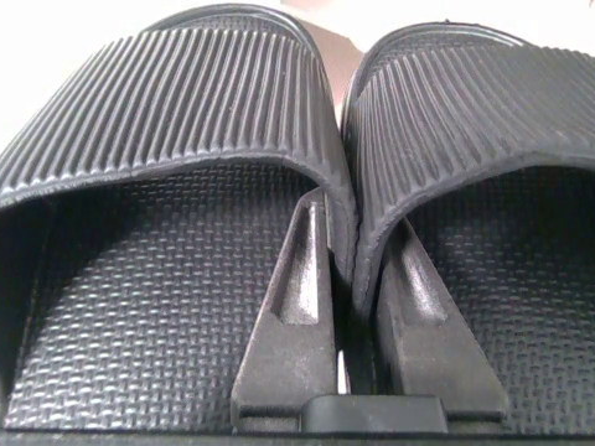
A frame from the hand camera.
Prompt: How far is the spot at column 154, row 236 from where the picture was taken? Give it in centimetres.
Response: 18.4 centimetres.

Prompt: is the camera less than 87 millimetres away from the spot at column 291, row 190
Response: No.

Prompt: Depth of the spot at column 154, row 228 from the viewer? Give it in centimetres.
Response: 18.6 centimetres.

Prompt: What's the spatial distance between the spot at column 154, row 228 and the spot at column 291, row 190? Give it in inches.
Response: 2.6 inches.

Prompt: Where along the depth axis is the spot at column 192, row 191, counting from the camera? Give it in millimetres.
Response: 197 millimetres.

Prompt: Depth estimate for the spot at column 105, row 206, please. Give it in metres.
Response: 0.189 metres.

